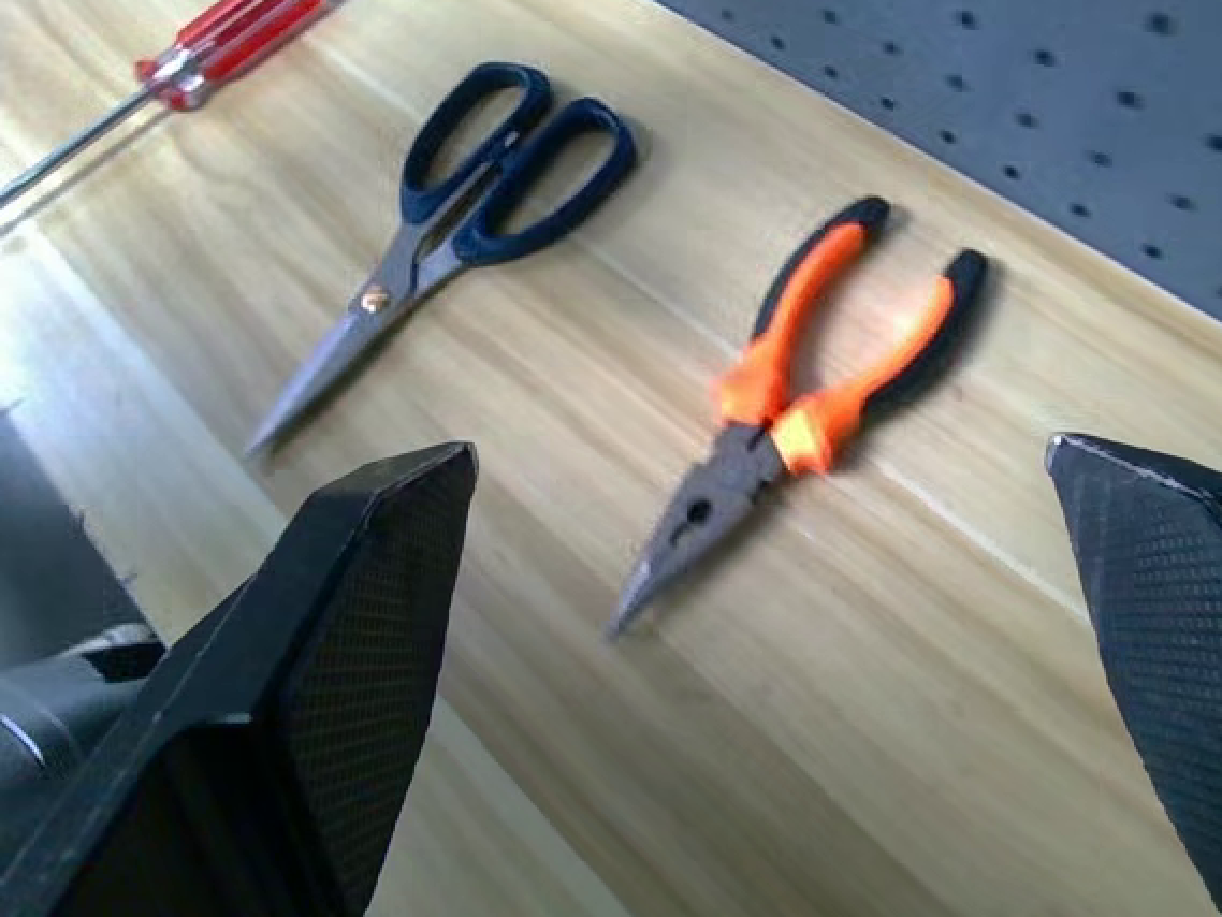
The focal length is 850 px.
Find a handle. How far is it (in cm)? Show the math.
Location: (495, 78)
Endpoints: (402, 211), (528, 67)
Apparent size = √((528 − 402)² + (211 − 67)²) = 191 px
Physical size ≈ 7.4 cm
Distance from the camera = focal length × physical size / apparent size = 850 × 7.4 / 191 = 32.9 cm
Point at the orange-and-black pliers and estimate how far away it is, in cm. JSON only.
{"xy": [769, 439], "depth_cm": 25.0}
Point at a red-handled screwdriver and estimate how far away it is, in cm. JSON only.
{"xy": [230, 35], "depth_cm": 36.5}
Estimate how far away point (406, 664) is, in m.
0.079
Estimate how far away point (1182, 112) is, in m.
0.213
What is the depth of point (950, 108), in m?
0.264
